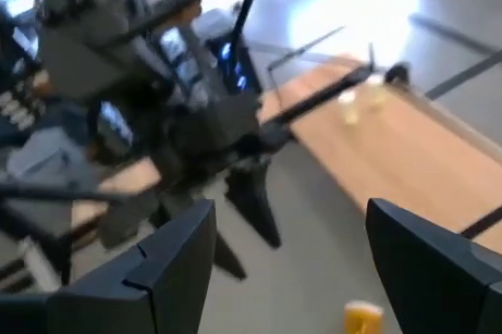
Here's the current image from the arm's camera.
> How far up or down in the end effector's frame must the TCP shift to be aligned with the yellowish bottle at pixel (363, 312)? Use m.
down 0.274
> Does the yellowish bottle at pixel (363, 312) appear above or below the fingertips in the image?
below
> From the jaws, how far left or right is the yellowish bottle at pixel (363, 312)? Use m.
right 0.107
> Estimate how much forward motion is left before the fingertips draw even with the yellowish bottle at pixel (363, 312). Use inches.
9.7
